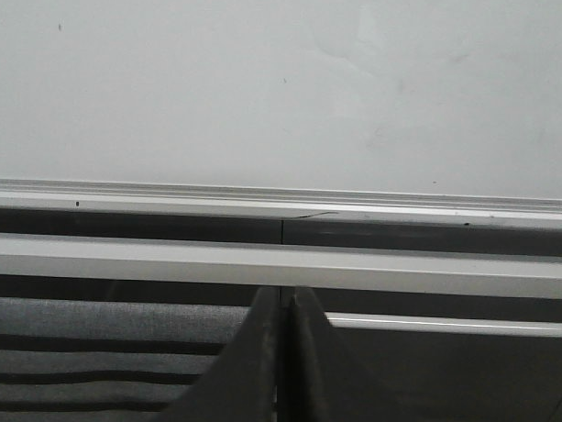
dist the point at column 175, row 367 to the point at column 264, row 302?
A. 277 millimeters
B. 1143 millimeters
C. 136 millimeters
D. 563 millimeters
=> A.
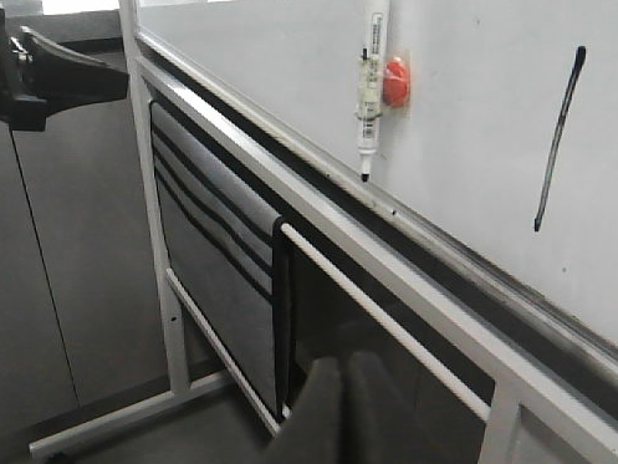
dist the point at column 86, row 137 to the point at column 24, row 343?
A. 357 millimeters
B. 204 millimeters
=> A.
